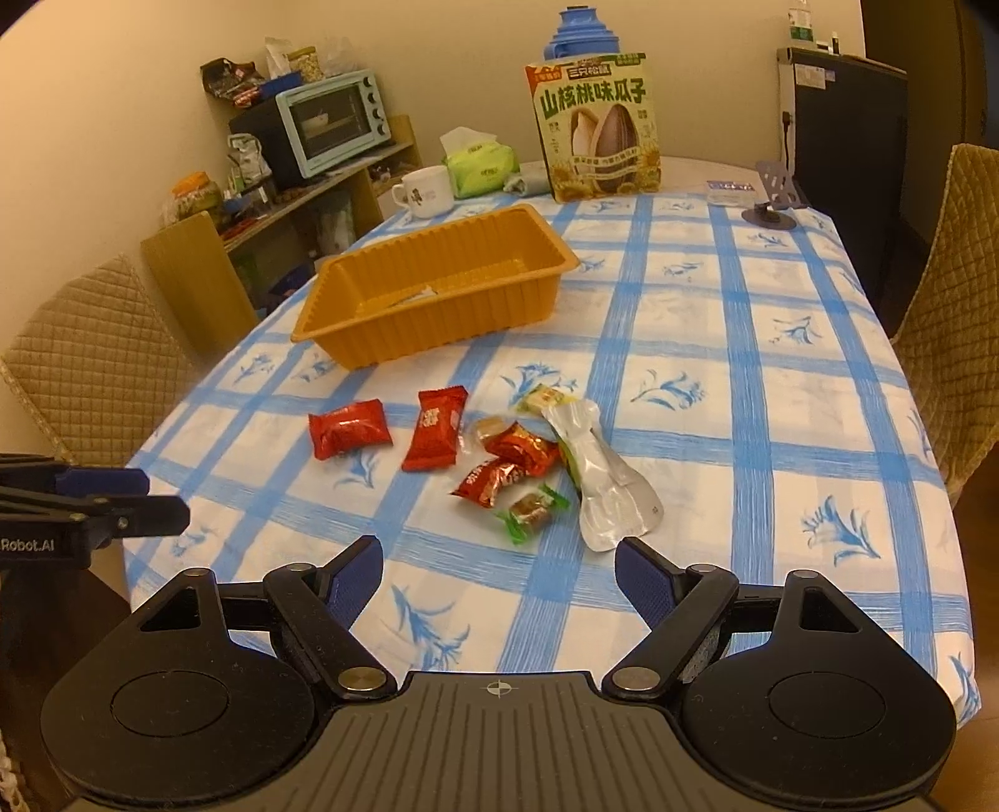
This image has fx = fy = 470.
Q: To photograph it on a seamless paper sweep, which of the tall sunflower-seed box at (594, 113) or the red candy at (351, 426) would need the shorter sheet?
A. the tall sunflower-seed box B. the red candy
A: B
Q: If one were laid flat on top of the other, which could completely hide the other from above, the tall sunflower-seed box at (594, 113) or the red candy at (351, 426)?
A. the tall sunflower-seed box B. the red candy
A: A
